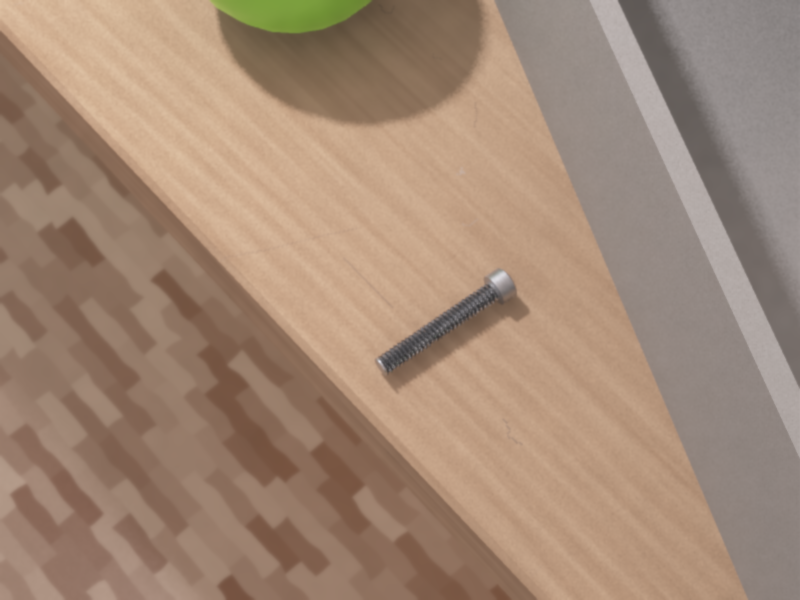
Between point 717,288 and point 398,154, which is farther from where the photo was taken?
point 398,154

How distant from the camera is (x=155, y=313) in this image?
1.149 m

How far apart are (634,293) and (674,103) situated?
70 mm

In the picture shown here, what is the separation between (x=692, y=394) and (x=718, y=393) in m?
0.020

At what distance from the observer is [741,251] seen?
0.386 m

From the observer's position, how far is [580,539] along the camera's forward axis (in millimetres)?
356

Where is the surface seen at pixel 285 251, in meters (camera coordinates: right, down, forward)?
(-0.033, -0.014, 0.390)

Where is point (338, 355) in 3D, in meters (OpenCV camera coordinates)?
(-0.017, 0.015, 0.377)

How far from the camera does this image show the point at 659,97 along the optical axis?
0.322 metres

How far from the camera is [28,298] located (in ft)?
3.791

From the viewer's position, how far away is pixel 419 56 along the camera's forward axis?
417mm

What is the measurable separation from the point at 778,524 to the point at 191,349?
2.836 feet

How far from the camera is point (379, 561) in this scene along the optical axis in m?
1.062

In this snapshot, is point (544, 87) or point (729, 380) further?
point (544, 87)

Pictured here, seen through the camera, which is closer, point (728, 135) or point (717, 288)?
point (717, 288)

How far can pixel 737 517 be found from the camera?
0.338m

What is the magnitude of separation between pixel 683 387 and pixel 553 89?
0.095 m
